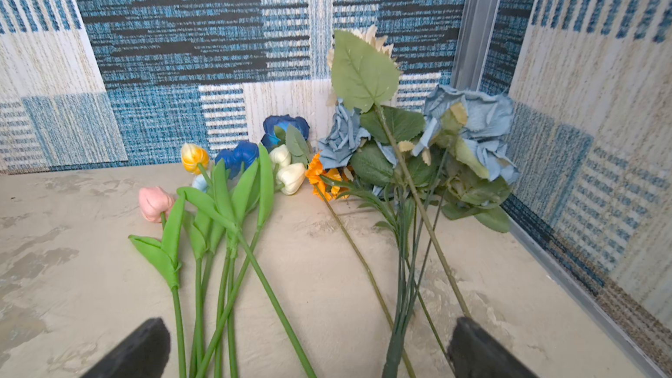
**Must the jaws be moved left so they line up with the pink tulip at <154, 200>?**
Yep.

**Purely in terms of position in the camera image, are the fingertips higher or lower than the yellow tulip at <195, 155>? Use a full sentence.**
The fingertips are lower in the camera image.

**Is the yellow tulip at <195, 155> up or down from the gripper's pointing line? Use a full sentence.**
For pointing at the yellow tulip at <195, 155>, the required vertical shift in the tool frame is down.

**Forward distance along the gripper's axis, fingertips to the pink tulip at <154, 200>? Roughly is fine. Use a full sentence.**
The approach-axis offset between the TCP and the pink tulip at <154, 200> is 23 centimeters.

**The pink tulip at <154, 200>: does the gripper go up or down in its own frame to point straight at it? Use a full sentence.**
For pointing at the pink tulip at <154, 200>, the required vertical shift in the gripper frame is down.

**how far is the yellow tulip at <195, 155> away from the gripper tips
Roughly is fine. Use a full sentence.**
The yellow tulip at <195, 155> is located 31 centimeters from the end effector's fingertips.

